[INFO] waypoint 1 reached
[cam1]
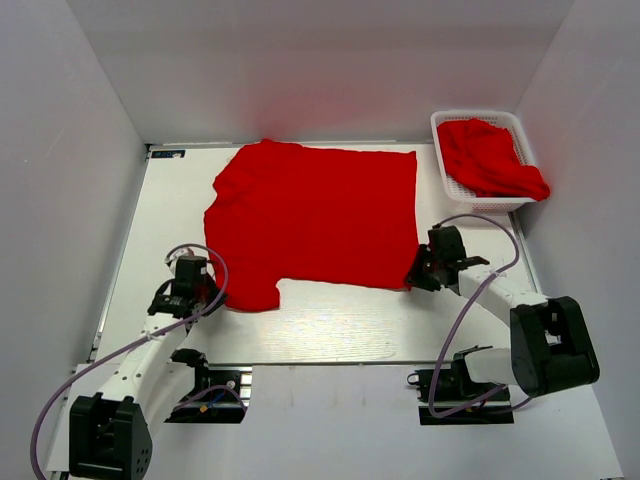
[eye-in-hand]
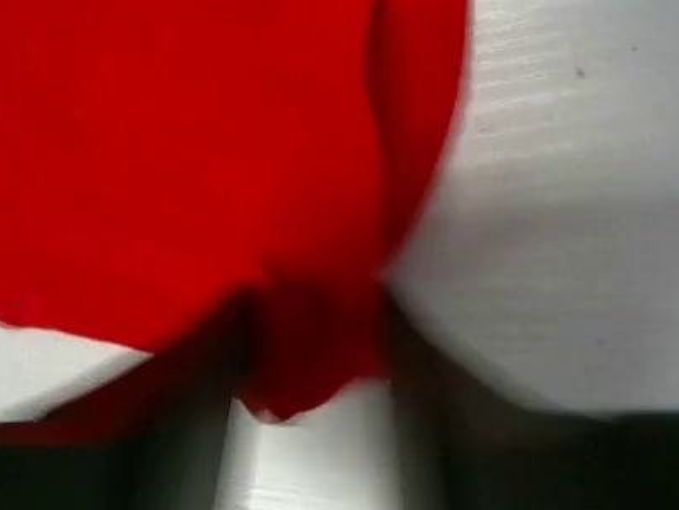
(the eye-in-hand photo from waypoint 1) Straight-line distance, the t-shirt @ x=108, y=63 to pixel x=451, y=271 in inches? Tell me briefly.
The t-shirt @ x=108, y=63 and pixel x=451, y=271 are 3.5 inches apart.

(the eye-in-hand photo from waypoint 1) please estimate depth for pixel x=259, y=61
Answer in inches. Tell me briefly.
Pixel x=259, y=61 appears at a camera distance of 5.3 inches.

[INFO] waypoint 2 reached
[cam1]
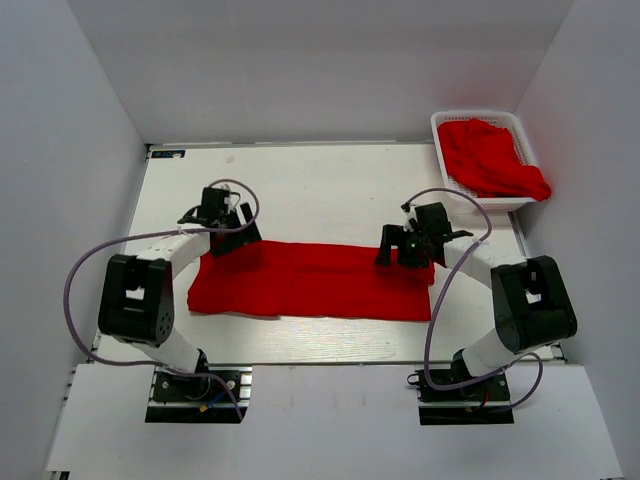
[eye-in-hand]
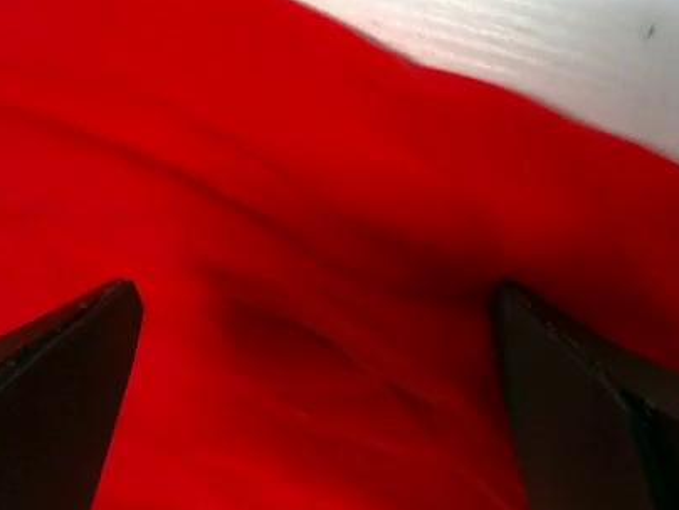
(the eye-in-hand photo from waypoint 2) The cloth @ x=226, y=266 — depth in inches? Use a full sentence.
The camera sees the cloth @ x=226, y=266 at a depth of 7.0 inches.

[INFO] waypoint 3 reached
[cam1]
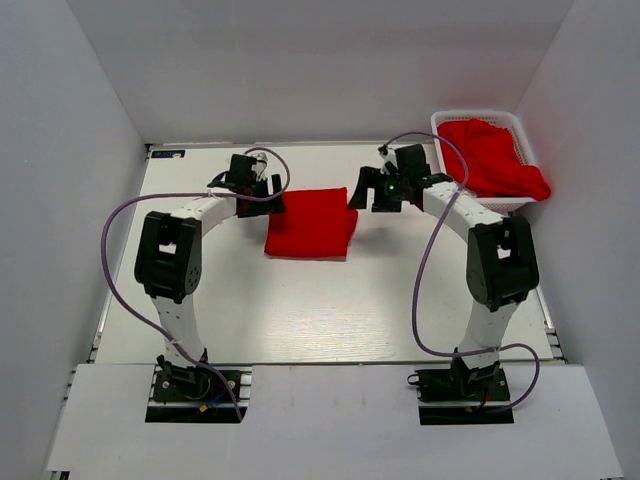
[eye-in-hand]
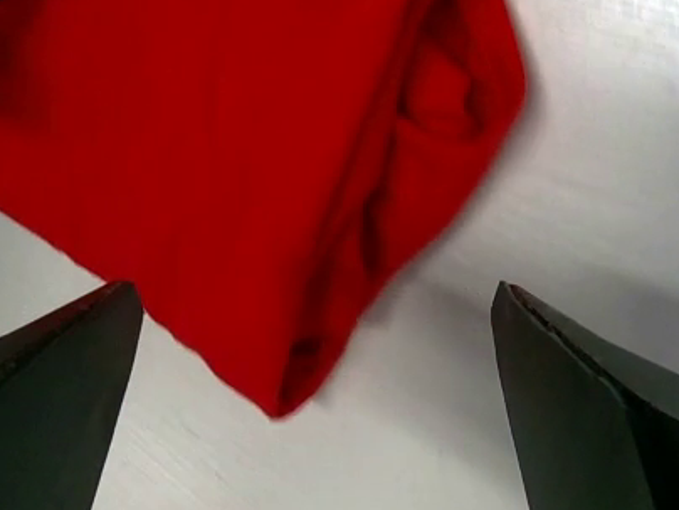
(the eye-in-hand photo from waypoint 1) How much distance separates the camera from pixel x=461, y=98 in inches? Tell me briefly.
The camera sees pixel x=461, y=98 at a depth of 4.9 inches.

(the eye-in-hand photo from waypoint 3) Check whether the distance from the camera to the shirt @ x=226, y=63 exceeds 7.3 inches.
yes

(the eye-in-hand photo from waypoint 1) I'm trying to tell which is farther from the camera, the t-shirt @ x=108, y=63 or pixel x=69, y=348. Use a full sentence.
Looking at the t-shirt @ x=108, y=63 and pixel x=69, y=348, the one further back is pixel x=69, y=348.

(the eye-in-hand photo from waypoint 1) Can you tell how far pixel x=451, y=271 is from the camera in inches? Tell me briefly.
The depth of pixel x=451, y=271 is 5.6 inches.

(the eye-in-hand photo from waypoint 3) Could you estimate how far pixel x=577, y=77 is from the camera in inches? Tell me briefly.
Pixel x=577, y=77 is at a depth of 8.0 inches.

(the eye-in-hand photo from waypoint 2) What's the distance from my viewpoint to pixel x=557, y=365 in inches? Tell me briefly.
Pixel x=557, y=365 is at a depth of 4.3 inches.

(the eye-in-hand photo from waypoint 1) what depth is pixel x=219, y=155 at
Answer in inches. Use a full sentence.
From where the picture was taken, pixel x=219, y=155 is about 5.8 inches away.

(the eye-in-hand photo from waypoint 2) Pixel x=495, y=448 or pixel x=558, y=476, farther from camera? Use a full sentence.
Between pixel x=495, y=448 and pixel x=558, y=476, the object deeper in the scene is pixel x=495, y=448.

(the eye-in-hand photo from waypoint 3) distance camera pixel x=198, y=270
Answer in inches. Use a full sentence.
Seen from the camera, pixel x=198, y=270 lies at a depth of 10.8 inches.

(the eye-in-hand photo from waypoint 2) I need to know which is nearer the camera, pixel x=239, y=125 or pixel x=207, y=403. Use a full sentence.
When pixel x=239, y=125 and pixel x=207, y=403 are compared by distance to the camera, the closer is pixel x=239, y=125.

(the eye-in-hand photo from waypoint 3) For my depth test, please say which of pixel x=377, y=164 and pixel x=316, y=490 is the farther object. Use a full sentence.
Between pixel x=377, y=164 and pixel x=316, y=490, the more distant from the lens is pixel x=316, y=490.

